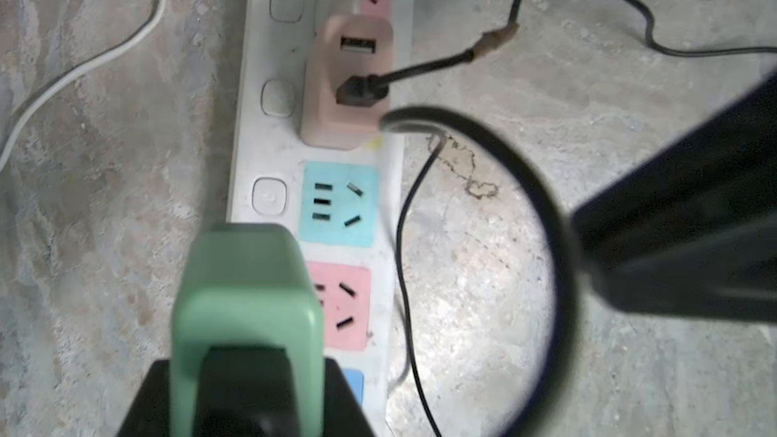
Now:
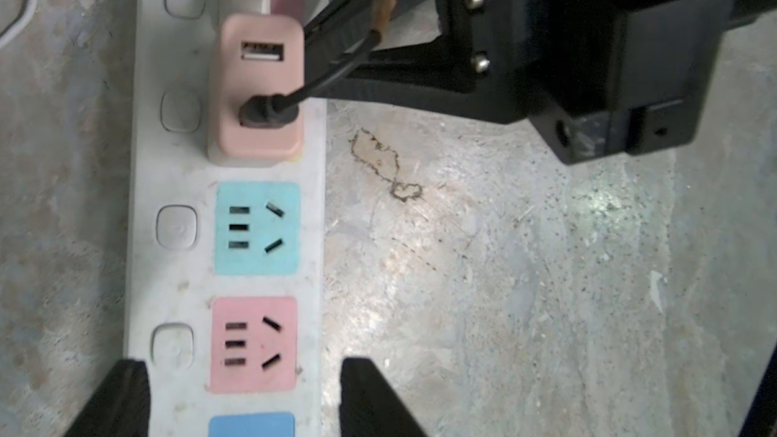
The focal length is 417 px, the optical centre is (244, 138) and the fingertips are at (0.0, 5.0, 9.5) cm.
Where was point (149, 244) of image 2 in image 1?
[246, 208]
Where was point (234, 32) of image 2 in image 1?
[335, 28]
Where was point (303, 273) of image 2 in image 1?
[378, 248]
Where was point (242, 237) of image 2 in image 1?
[324, 210]
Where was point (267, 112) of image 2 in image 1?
[363, 90]
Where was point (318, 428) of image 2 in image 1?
[384, 392]
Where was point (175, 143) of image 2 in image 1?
[272, 125]
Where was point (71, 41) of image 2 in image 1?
[187, 41]
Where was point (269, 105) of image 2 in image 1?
[365, 84]
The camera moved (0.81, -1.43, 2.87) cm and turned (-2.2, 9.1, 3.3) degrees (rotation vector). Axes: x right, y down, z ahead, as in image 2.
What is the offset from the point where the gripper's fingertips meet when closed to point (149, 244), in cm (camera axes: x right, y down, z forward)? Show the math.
In image 1: (246, 208)
Lens distortion: small
Without the rotation = (246, 208) rotated by (2.2, -9.1, -3.3) degrees = (183, 194)
Shift in y = 194 − 244 = -50 px
Pixels from centre = 194 − 138 = 56 px
Depth = (focal length × move down − pixels from centre × move ahead) / shift = (417 × (-1.43) − 56 × 2.87) / (-50) = (-596.31 − 160.72) / (-50) = -757.03 / (-50) = 15.1 cm
Right of the camera ≈ -3.4 cm
Down from the camera ≈ 3.6 cm
From the fingertips = (right, down, depth) − fingertips = (-3.4, 3.6, 15.1) − (0.0, 5.0, 9.5) = (-3.4, -1.4, 5.6) cm
If I closed now, would that point be between the fingertips? no
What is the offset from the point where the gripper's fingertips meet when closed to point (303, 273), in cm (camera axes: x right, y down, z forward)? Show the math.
In image 1: (378, 248)
Lens distortion: small
Without the rotation = (378, 248) rotated by (2.2, -9.1, -3.3) degrees = (312, 222)
Shift in y = 222 − 273 = -51 px
Pixels from centre = 222 − 138 = 84 px
Depth = (focal length × move down − pixels from centre × move ahead) / shift = (417 × (-1.43) − 84 × 2.87) / (-51) = (-596.31 − 241.08) / (-51) = -837.39 / (-51) = 16.4 cm
Right of the camera ≈ 2.3 cm
Down from the camera ≈ 4.9 cm
From the fingertips = (right, down, depth) − fingertips = (2.3, 4.9, 16.4) − (0.0, 5.0, 9.5) = (2.3, -0.1, 6.9) cm
If I closed now, would that point be between the fingertips? no
